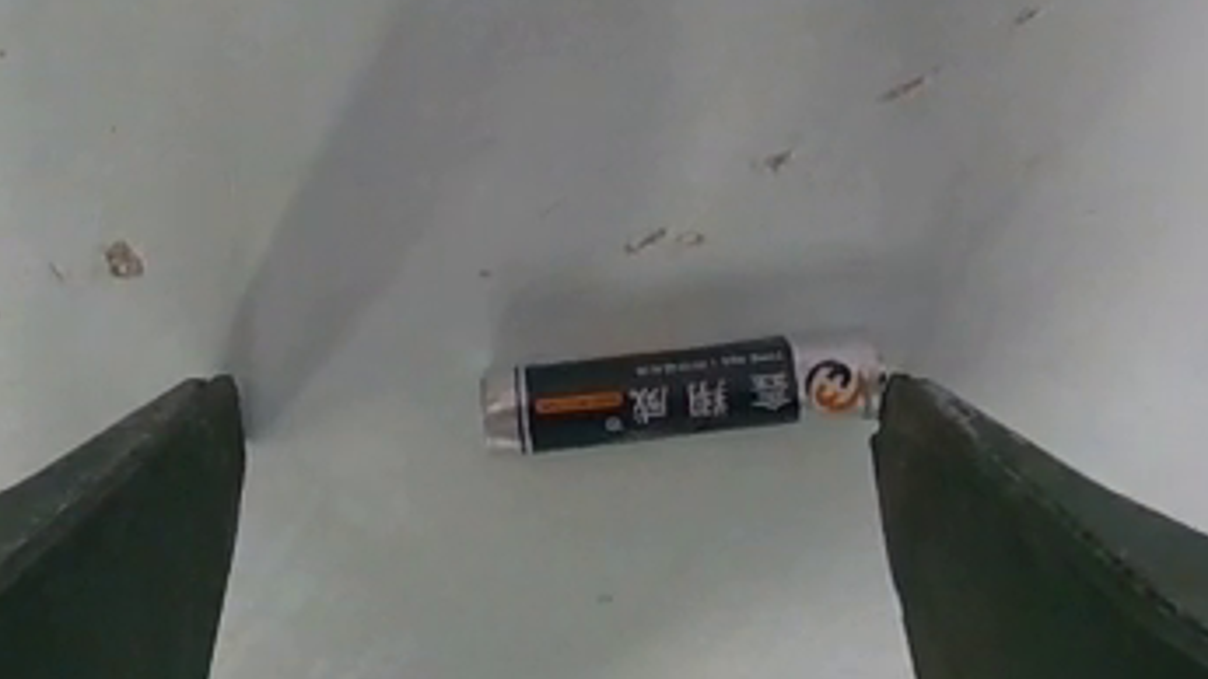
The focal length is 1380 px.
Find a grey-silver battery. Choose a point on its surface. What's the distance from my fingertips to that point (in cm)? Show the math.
Where the fingertips would meet: pixel (554, 401), depth ≈ 14.9 cm
Grey-silver battery: pixel (765, 379), depth ≈ 14.9 cm
Ahead = object depth - fingertip depth = 14.9 - 14.9 = 0.0 cm
Right of the fingertips ≈ 2.3 cm
Down from the fingertips ≈ -0.2 cm
Distance = √(ahead² + right² + down²) = √(0.0² + 2.3² + (-0.2)²) = 2.3 cm
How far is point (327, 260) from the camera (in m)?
0.148
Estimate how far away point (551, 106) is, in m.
0.144
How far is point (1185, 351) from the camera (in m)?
0.155
